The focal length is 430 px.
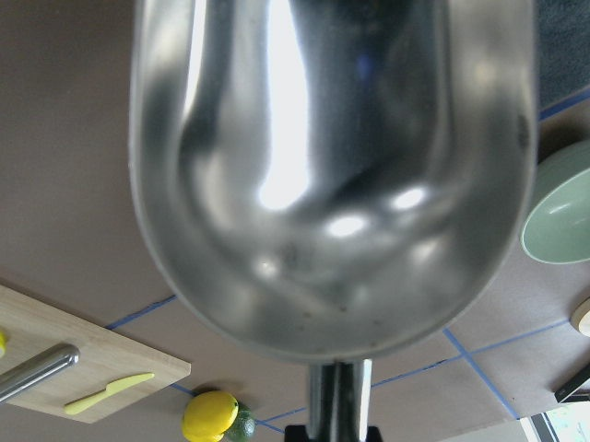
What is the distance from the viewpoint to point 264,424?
0.817 m

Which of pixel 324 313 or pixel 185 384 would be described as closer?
pixel 324 313

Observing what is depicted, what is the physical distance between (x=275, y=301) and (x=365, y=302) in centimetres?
3.4

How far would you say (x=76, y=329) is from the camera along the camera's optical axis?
19.66 inches

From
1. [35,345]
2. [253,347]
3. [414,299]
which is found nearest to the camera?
[253,347]

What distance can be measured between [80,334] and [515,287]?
0.539 meters

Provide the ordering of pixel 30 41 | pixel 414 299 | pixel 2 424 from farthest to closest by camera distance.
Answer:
1. pixel 2 424
2. pixel 30 41
3. pixel 414 299

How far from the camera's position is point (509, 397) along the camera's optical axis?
0.832m

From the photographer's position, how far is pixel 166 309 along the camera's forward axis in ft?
1.676

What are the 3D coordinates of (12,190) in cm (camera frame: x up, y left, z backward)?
(2.5, 24.2, -36.2)

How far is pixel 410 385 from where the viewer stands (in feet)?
2.438

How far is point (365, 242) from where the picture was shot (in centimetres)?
17.1

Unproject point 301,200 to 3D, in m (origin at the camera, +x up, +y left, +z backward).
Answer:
(0.008, -0.002, -0.175)

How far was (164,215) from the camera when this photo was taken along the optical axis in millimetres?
175

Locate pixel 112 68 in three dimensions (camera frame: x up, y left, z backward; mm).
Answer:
(105, 127, -294)

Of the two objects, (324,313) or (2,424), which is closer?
(324,313)

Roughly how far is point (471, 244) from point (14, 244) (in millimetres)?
415

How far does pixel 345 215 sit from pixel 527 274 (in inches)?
17.49

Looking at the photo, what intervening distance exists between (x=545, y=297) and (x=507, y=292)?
0.065 m

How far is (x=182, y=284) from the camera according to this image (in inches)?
6.33

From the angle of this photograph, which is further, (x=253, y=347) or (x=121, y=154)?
(x=121, y=154)

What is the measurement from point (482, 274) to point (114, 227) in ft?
1.109

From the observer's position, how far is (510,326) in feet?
2.030
